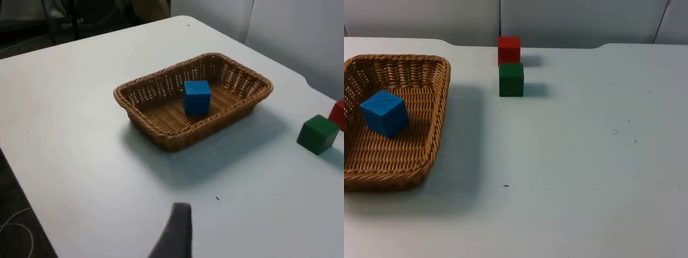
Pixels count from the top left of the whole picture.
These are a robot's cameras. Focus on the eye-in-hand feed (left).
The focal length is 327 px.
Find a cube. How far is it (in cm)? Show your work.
Location: (197, 96)
Endpoints: (197, 80), (197, 116)
Apparent size = 116 − 80 = 36 px
Real size ≈ 7.5 cm
Distance = focal length × real size ÷ apparent size = 327 × 7.5 ÷ 36 = 68.1 cm
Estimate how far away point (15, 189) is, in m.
1.52
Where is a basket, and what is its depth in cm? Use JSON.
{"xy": [161, 135], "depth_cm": 54.6}
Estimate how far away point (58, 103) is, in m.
0.71
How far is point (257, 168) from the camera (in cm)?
59.2
